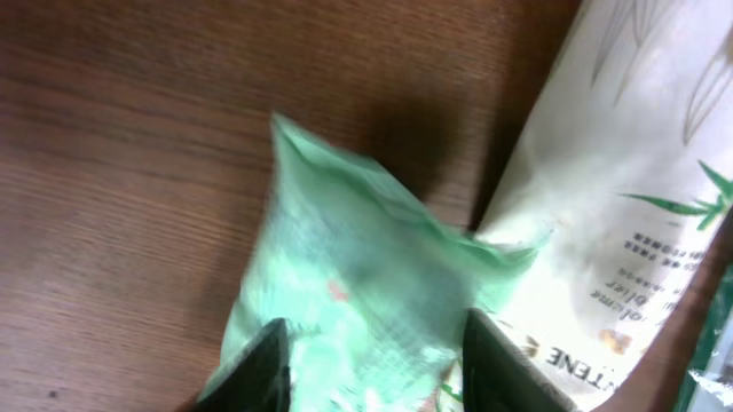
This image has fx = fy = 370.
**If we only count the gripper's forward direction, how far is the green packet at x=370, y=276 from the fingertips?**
The gripper's remaining advance to be level with the green packet at x=370, y=276 is 10 millimetres.

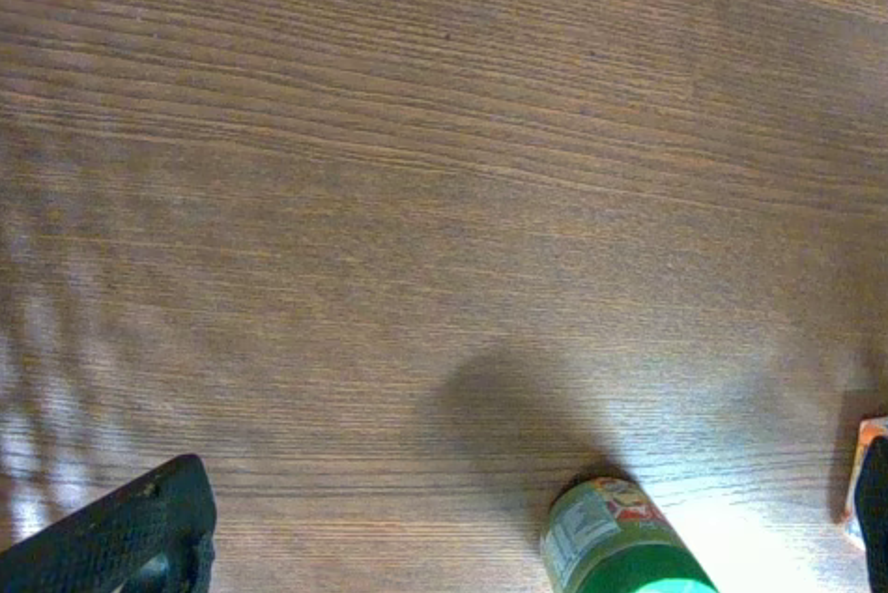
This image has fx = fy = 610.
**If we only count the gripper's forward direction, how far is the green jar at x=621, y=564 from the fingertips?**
The gripper's remaining advance to be level with the green jar at x=621, y=564 is 106 millimetres.

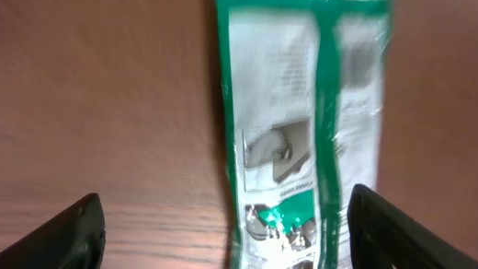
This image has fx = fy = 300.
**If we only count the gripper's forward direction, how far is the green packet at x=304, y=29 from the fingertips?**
The gripper's remaining advance to be level with the green packet at x=304, y=29 is 109 millimetres.

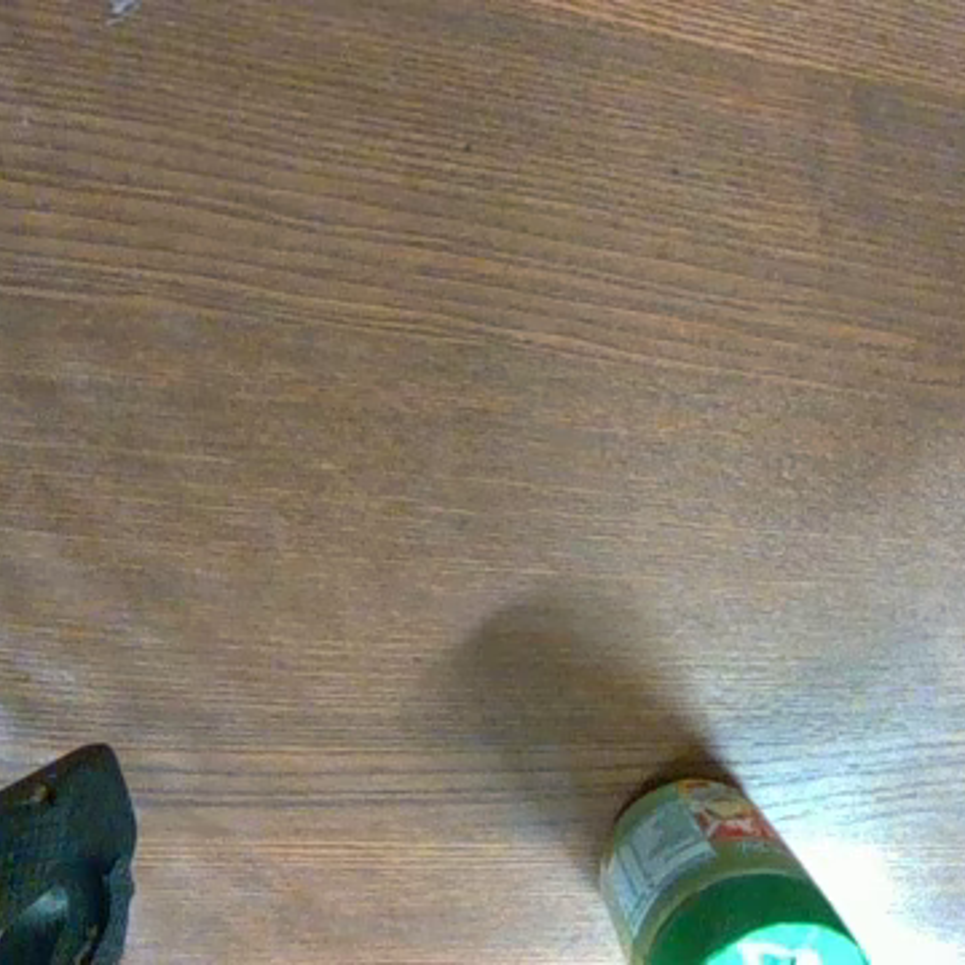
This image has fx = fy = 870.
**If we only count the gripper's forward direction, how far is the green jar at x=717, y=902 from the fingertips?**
The gripper's remaining advance to be level with the green jar at x=717, y=902 is 106 millimetres.

